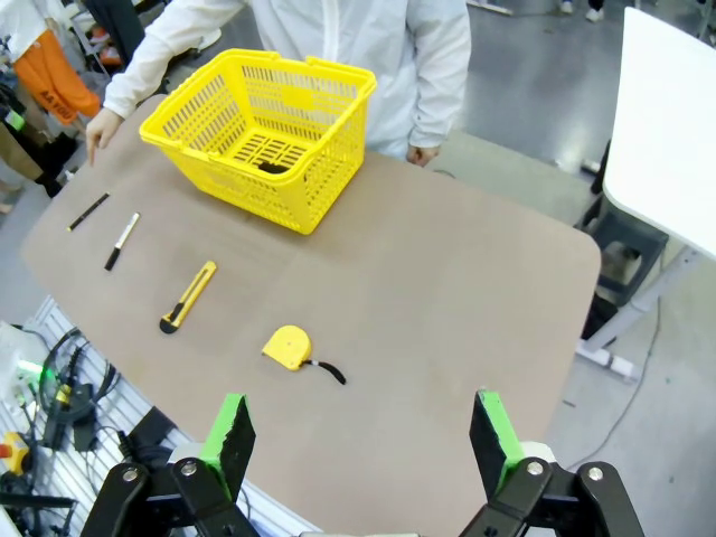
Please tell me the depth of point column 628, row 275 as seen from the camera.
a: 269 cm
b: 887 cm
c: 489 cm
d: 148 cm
d
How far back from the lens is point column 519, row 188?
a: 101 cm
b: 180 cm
b
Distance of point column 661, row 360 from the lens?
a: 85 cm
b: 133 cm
b
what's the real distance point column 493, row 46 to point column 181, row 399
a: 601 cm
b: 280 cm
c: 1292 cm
b
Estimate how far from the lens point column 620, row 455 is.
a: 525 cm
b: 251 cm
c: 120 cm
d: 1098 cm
c
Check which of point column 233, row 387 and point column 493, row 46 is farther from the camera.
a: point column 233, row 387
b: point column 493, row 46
b
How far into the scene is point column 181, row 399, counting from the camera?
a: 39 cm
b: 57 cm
b
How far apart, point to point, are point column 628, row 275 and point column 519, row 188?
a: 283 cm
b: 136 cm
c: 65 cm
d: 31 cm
c
